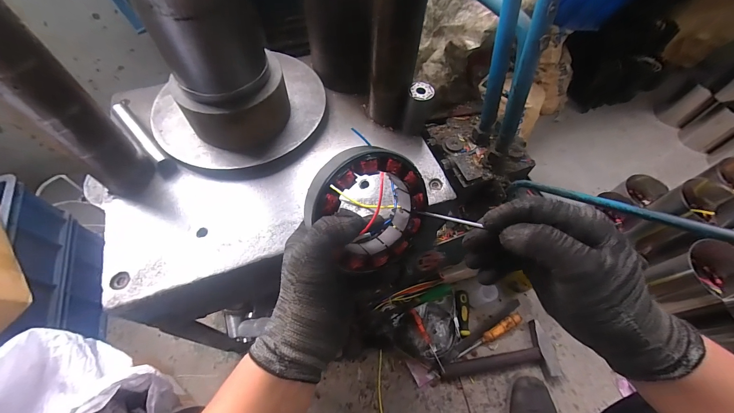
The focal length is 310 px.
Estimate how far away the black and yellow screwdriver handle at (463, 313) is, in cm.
77.2
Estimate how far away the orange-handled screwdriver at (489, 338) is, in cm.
75.3
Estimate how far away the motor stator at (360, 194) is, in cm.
29.6
